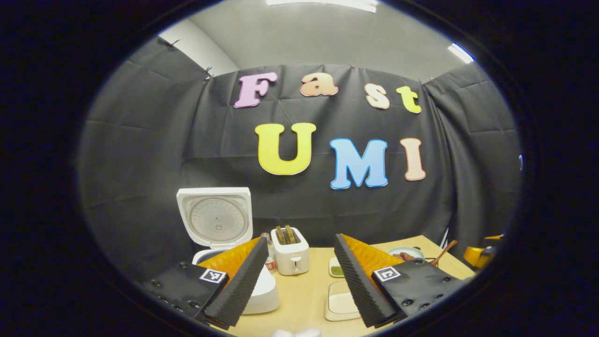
Question: nearer the camera? the spot at column 351, row 106 or the spot at column 197, row 239
Answer: the spot at column 197, row 239

Question: how far away is the spot at column 312, row 130 from the camera in this shot
Answer: around 0.847m

Question: How far from the camera would you say the spot at column 317, row 119 is?
Answer: around 0.853m

Question: Quick one: depth of the spot at column 212, row 86?
Answer: around 0.865m

Question: Depth of the spot at column 355, row 211 from the viewer?
Answer: around 0.814m

Question: Range to the spot at column 341, row 178?
Answer: around 0.825m

